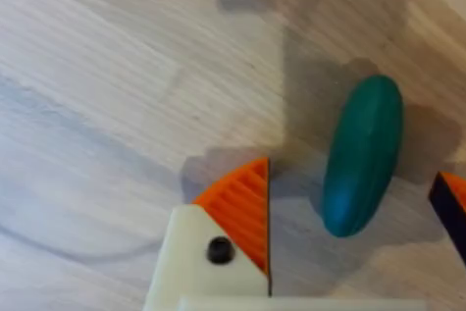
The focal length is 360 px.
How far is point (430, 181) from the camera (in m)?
0.209
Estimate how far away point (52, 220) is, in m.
0.204
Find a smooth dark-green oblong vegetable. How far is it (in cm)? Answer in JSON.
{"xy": [368, 133], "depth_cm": 16.3}
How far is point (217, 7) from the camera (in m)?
0.162
